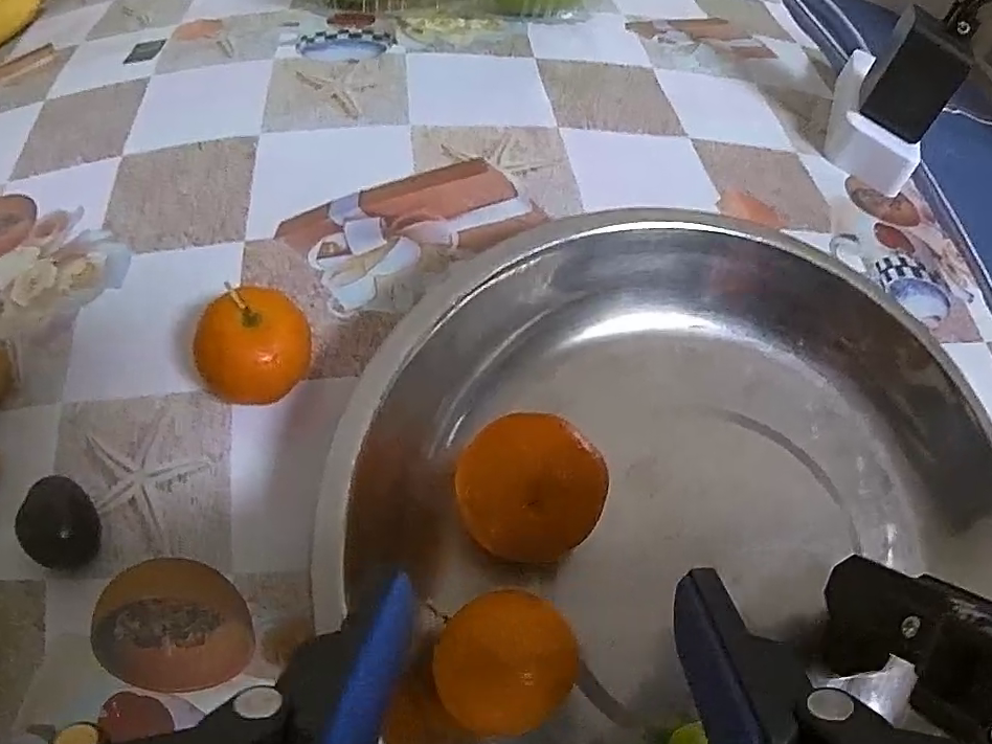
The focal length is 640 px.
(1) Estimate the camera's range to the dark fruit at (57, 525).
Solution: 14.3cm
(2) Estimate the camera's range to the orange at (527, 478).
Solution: 16.1cm
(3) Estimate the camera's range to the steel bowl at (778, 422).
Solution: 21.9cm
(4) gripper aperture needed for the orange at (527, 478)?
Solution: 3.9cm
